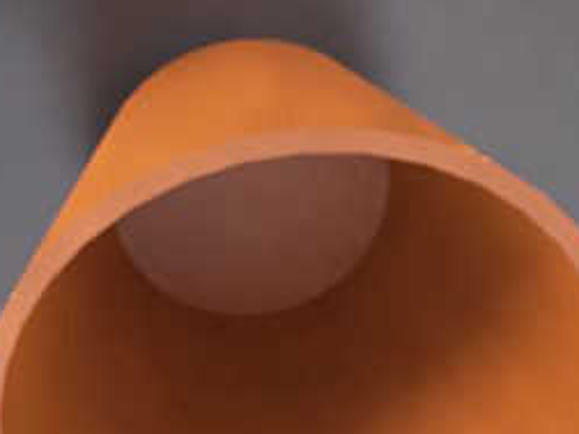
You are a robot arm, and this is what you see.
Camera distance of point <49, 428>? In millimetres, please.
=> 154 mm.
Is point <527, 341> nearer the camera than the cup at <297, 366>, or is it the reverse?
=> Point <527, 341>.
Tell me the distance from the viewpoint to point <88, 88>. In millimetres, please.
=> 198 mm.
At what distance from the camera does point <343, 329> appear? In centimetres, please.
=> 21.0 cm.
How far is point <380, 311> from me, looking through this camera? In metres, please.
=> 0.205 m.
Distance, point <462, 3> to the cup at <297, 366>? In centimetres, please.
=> 7.8 cm.
